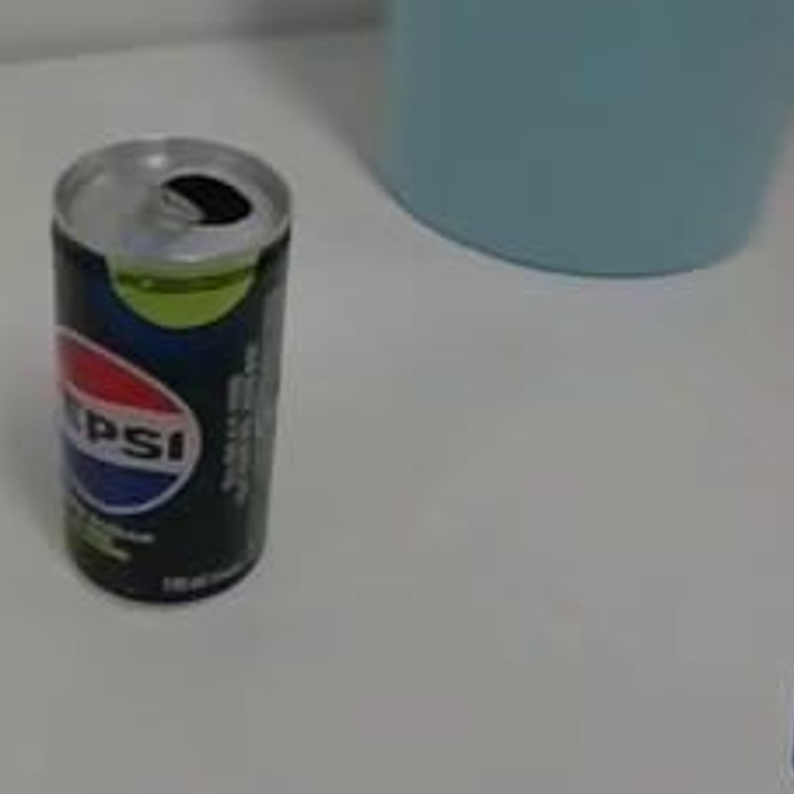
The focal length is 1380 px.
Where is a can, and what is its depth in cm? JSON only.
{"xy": [169, 292], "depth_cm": 28.4}
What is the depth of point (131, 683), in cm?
31.6
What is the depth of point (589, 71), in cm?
43.0
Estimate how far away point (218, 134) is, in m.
0.54
